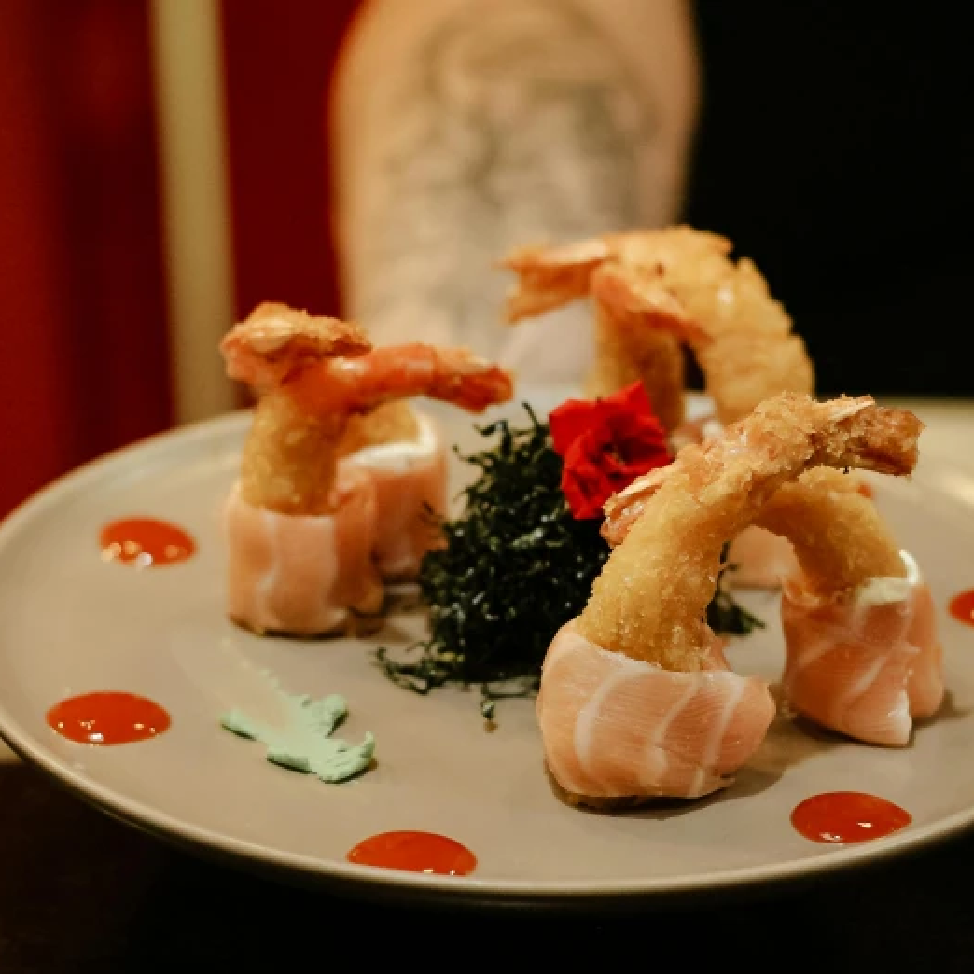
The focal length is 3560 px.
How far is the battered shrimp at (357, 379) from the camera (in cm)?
78.3
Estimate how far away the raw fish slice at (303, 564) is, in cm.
79.1
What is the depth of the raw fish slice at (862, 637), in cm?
74.3
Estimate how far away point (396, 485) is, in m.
0.824
